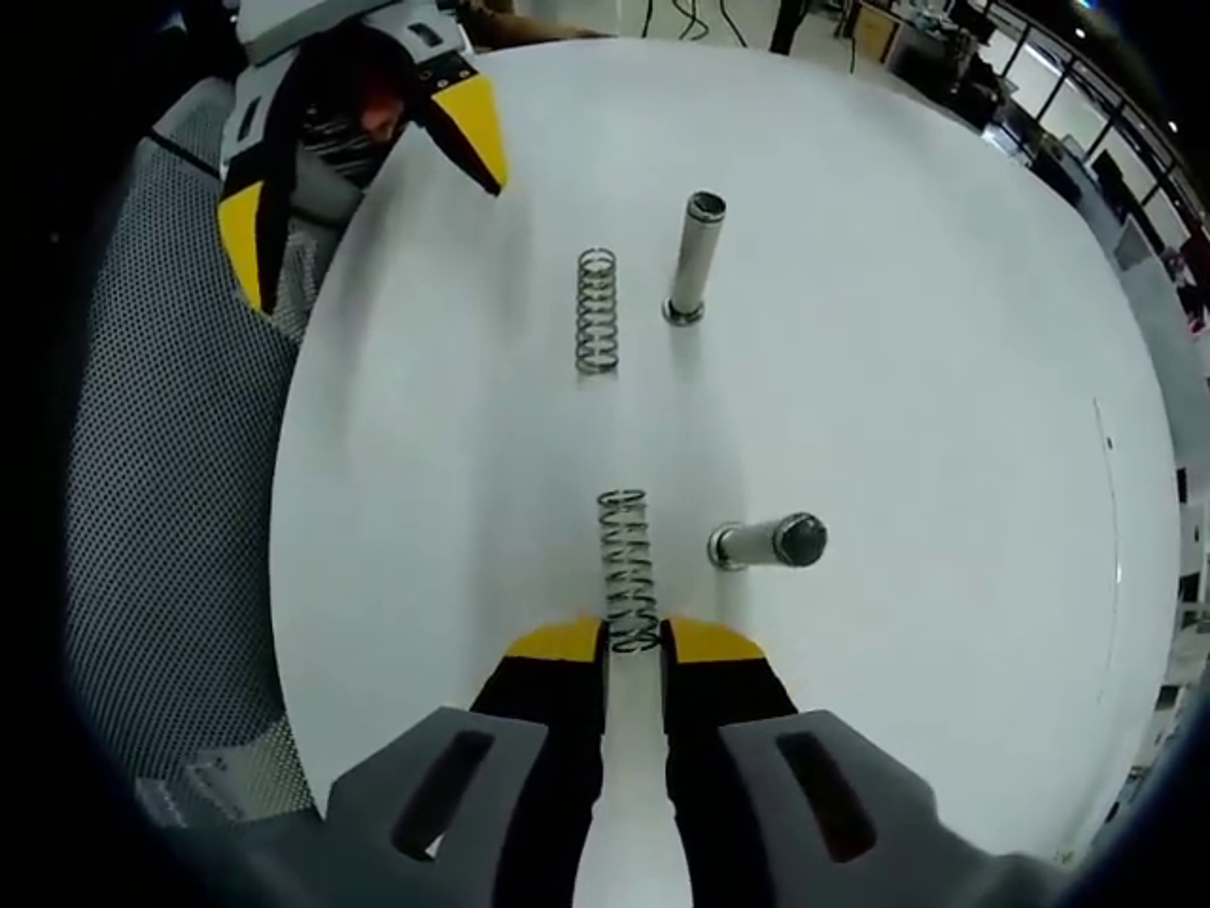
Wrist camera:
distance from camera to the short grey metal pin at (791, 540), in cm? 8 cm
